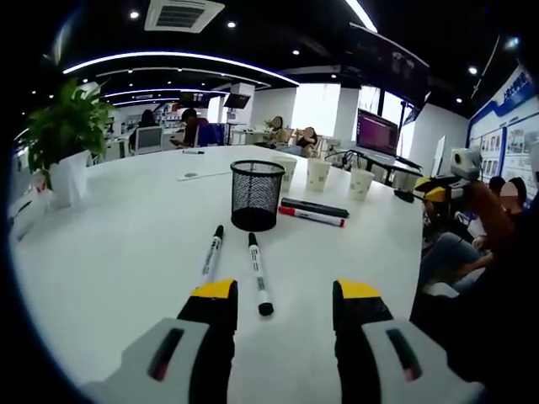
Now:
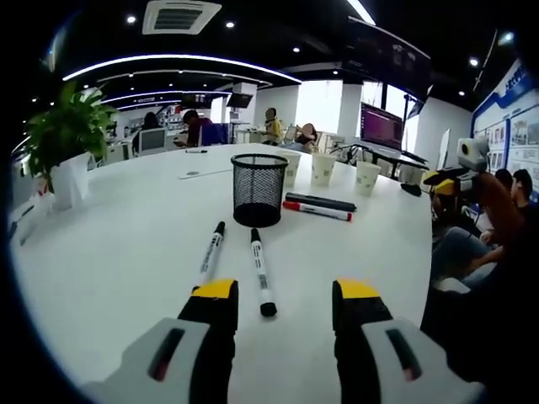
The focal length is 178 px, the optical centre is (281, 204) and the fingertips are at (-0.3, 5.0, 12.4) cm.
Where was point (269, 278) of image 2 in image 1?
[267, 280]
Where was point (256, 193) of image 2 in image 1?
[253, 198]
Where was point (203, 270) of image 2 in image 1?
[204, 272]
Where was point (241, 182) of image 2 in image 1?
[239, 188]
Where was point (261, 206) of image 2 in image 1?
[257, 211]
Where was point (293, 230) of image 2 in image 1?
[288, 234]
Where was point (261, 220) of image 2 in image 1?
[258, 224]
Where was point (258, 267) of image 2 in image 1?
[256, 270]
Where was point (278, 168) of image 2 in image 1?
[275, 176]
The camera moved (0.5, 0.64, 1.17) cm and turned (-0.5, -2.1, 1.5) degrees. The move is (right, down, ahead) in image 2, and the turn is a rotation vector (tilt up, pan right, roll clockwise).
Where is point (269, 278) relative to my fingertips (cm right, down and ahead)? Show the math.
In image 1: (267, 280)
Lens distortion: small
Without the rotation = (267, 280) rotated by (0.5, 2.1, -1.5) degrees = (276, 278)
Shift in x = 276 - 269 = 7 px, too small to triangulate
Depth: about 18.3 cm
Right of the camera: about -1.3 cm
Down from the camera: about 8.1 cm
Offset = (right, down, depth) - fingertips = (-1.3, 8.1, 18.3) - (-0.3, 5.0, 12.4) = (-1.0, 3.1, 5.9) cm
Between the fingers? no
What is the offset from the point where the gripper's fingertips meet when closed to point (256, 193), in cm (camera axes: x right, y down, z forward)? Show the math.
In image 1: (253, 198)
Lens distortion: small
Without the rotation = (253, 198) rotated by (0.5, 2.1, -1.5) degrees = (259, 197)
Shift in y = 197 - 193 = 4 px, too small to triangulate
Depth: about 24.7 cm
Right of the camera = (x - centre x) * depth / focal length = (256 - 281) * 24.7 / 178 = -3.5 cm
Down from the camera = (y - centre y) * depth / focal length = (193 - 204) * 24.7 / 178 = -1.5 cm
Offset = (right, down, depth) - fingertips = (-3.5, -1.5, 24.7) - (-0.3, 5.0, 12.4) = (-3.2, -6.5, 12.3) cm
Between the fingers? no
